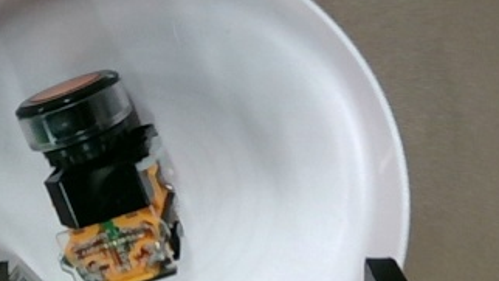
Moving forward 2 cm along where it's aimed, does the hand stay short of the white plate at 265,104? yes
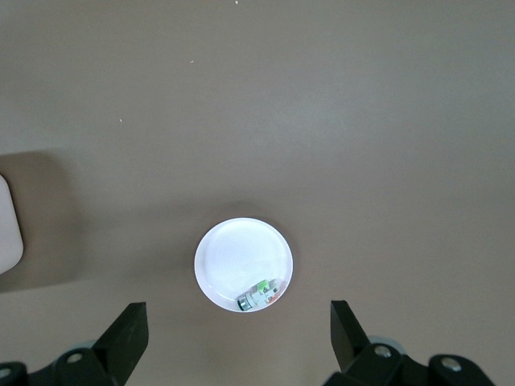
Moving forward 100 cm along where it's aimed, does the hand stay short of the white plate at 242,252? no
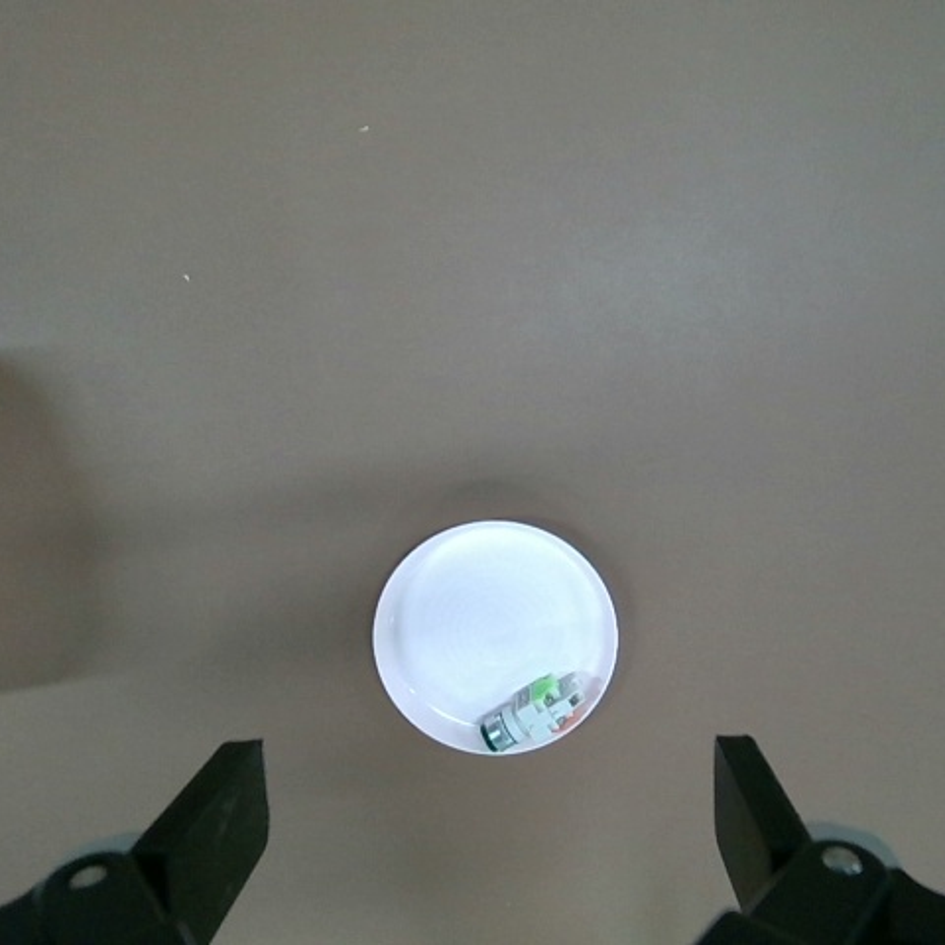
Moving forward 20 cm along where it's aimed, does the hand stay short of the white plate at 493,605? yes
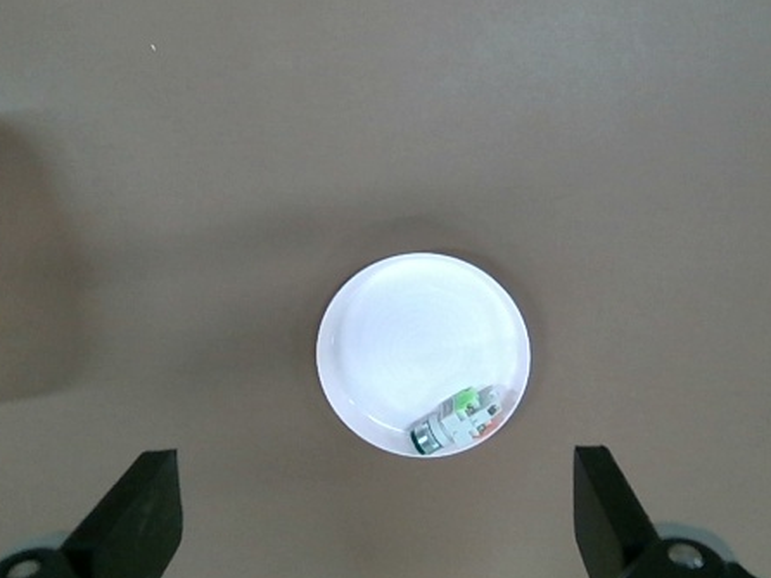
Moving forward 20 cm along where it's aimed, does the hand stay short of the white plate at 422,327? yes
